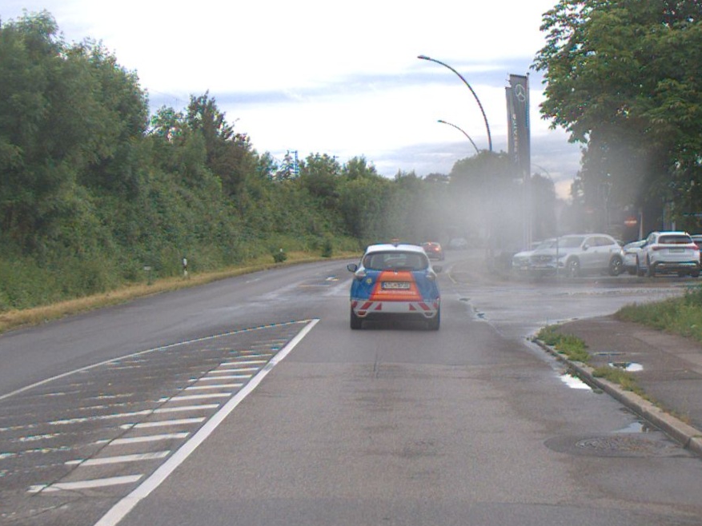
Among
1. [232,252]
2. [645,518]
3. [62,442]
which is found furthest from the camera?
[232,252]

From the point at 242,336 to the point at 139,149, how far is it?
36674 millimetres

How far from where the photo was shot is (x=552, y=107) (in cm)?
2644

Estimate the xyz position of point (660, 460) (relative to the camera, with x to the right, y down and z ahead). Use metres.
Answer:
(2.24, 1.37, 9.27)

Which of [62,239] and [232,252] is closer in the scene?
[62,239]

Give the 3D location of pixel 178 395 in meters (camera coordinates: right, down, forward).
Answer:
(-1.76, 1.28, 13.30)

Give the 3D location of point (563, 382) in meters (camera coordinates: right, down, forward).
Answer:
(2.42, 1.30, 14.60)

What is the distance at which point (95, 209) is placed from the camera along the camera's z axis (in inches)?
2120

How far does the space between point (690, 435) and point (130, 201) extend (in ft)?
161

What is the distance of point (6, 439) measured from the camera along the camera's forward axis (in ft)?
34.8

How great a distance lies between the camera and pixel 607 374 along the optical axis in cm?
1469

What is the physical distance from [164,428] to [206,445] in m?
0.87

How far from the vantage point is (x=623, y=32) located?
2708 centimetres

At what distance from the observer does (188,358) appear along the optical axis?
17.8 metres

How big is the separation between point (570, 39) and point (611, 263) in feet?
77.4

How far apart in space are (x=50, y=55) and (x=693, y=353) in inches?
1213

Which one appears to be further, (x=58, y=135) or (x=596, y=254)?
(x=596, y=254)

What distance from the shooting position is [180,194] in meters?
68.8

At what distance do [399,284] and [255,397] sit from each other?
10.6 meters

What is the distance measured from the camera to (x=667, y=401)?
39.0 ft

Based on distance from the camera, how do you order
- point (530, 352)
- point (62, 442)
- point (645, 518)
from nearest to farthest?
1. point (645, 518)
2. point (62, 442)
3. point (530, 352)

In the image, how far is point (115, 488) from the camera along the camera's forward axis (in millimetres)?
8281

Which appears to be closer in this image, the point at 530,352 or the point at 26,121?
the point at 530,352
